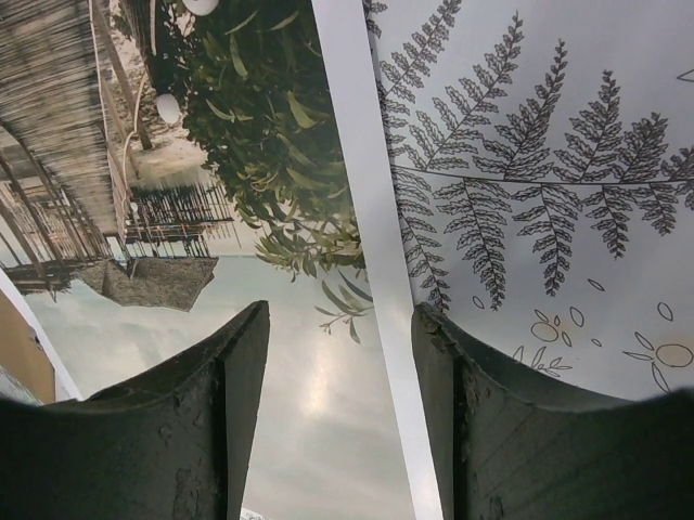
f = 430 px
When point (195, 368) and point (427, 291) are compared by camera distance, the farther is point (427, 291).
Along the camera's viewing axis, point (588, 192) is 0.112 m out.
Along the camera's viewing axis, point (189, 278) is 0.204 m out.
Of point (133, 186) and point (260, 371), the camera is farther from point (133, 186).
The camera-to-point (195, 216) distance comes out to 0.184 m.
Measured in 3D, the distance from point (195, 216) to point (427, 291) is 0.105 m.
